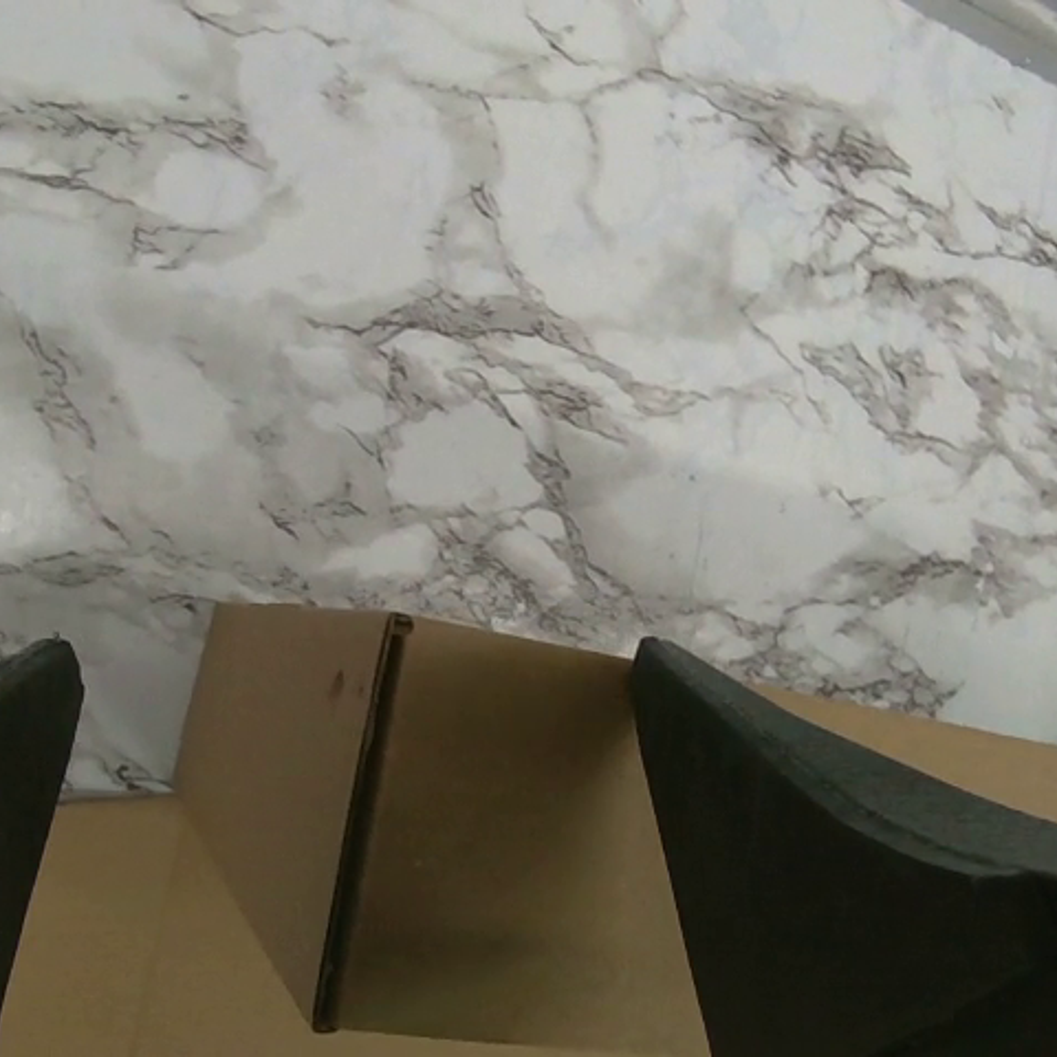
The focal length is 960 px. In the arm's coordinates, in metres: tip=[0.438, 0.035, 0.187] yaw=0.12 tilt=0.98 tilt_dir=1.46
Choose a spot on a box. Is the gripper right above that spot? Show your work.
Box: at (386, 886)
Spot straight below the gripper: (352, 659)
Gap right in the image: about 0.001 m
Gap up in the image: about -0.031 m
Image right, in the arm's axes = (cos(yaw), sin(yaw)) = (cos(0.12), sin(0.12)) = (0.993, 0.120)
Image up, in the arm's axes = (-sin(yaw), cos(yaw)) = (-0.120, 0.993)
Move = gap right * image right + gap up * image up = 0.001 * (0.993, 0.120) + (-0.031) * (-0.120, 0.993) = (0.005, -0.031) m
New position = tip + move = (0.438, 0.035) + (0.005, -0.031) = (0.443, 0.004) m
Length of the move = sqrt(0.005^2 + (-0.031)^2) = 0.031 m
Lined up (within 0.02 m)? 0.031 >= 0.02, so no
